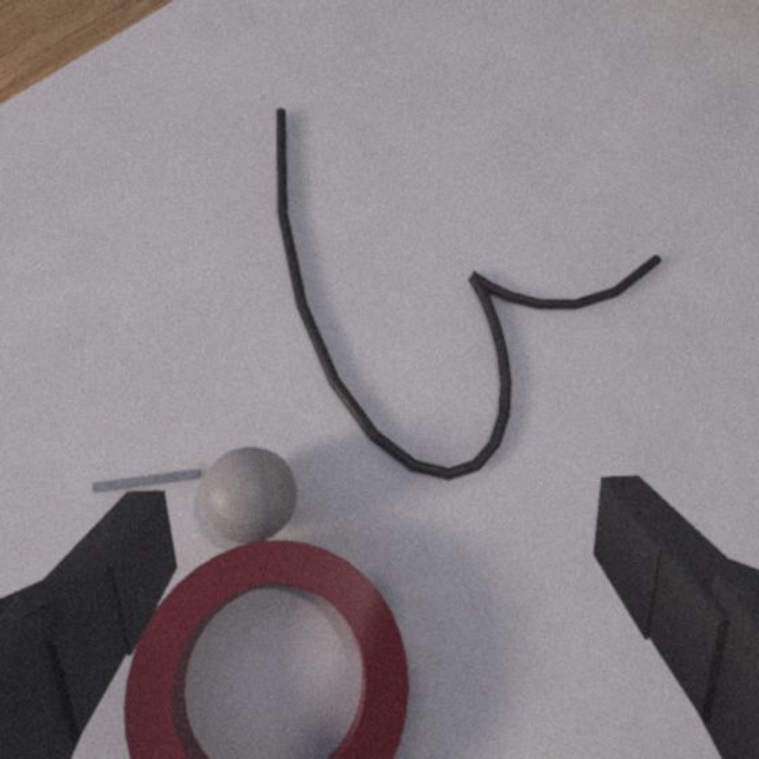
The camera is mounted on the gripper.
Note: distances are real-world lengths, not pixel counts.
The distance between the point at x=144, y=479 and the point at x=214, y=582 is 0.07 m.
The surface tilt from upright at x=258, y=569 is 90°.
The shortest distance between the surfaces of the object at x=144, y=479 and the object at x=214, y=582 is 0.04 m.
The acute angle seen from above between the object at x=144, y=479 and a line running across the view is 9°.
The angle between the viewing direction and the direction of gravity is 24°.
